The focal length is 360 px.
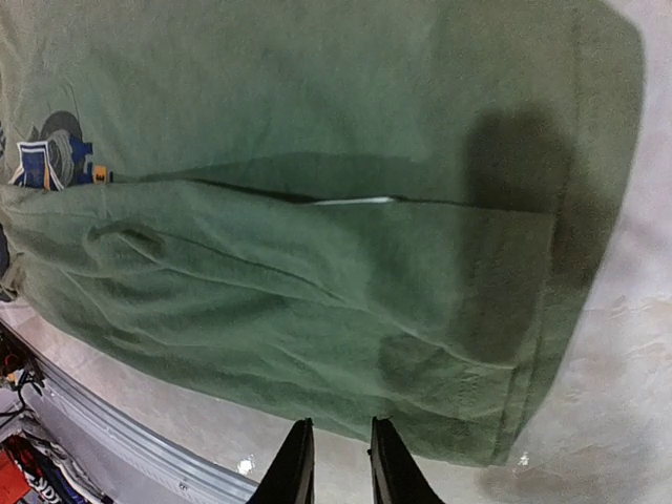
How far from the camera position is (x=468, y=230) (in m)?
0.11

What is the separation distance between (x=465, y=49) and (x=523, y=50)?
0.02 meters

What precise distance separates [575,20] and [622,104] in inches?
1.29

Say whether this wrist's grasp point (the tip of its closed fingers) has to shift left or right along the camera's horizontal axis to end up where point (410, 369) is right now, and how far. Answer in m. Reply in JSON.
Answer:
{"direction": "right", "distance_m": 0.031}

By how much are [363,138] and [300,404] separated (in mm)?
142

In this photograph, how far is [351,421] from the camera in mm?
176

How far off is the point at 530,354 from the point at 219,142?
0.16 meters

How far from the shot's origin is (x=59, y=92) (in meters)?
0.17

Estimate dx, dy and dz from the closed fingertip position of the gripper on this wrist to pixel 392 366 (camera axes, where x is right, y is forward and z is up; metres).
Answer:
(0.023, 0.061, 0.000)

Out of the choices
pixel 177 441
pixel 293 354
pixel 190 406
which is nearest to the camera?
pixel 293 354

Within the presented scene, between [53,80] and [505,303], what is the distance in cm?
29.3

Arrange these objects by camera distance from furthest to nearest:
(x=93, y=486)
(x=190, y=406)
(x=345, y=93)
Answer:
(x=93, y=486)
(x=190, y=406)
(x=345, y=93)

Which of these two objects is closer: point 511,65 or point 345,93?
point 511,65

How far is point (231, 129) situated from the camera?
0.466 feet

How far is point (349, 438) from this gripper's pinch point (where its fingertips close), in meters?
0.11

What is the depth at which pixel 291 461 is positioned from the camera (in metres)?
0.07

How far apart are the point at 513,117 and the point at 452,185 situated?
33 mm

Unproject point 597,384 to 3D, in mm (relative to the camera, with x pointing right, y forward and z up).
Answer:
(120, 127, -62)

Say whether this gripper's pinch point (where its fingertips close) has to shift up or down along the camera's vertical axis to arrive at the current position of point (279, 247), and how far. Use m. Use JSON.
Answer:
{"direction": "up", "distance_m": 0.054}

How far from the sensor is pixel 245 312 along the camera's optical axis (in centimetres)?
16.7

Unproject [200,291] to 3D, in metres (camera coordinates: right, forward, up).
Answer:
(-0.069, 0.171, -0.020)

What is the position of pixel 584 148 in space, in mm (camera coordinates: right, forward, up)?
(85, 100, 35)

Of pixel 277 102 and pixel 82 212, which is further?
pixel 82 212

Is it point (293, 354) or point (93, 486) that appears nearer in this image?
point (293, 354)

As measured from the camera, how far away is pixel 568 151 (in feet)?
0.34

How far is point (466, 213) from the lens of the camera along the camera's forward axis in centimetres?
11.3

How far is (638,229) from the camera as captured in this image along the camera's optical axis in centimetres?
10.1
